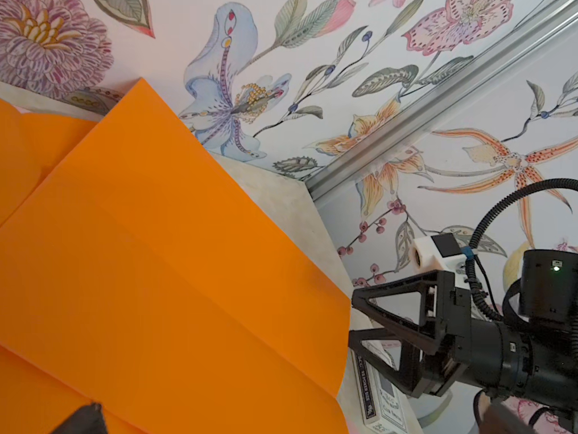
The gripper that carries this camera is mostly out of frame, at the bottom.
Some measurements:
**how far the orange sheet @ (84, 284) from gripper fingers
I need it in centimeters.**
15.2 cm

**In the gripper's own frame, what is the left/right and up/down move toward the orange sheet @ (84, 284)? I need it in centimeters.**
left by 10.9 cm / down by 3.4 cm

